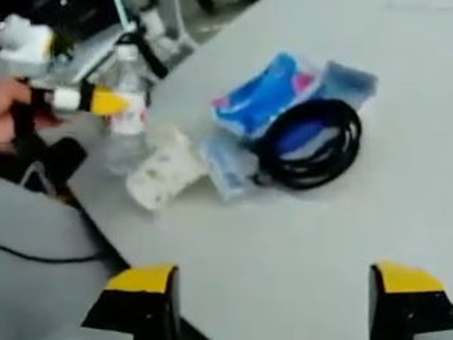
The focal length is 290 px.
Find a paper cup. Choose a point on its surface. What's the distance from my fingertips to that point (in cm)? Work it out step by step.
Where the fingertips would meet: at (288, 257), depth ≈ 12.8 cm
Paper cup: at (175, 165), depth ≈ 29.6 cm
Forward = object depth - fingertip depth = 29.6 - 12.8 = 16.8 cm
Right of the fingertips ≈ -10.4 cm
Down from the fingertips ≈ -2.6 cm
Distance = √(forward² + right² + down²) = √(16.8² + (-10.4)² + (-2.6)²) = 19.9 cm
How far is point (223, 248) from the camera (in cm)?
25.3
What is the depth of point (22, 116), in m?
0.27
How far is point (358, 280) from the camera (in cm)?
18.7
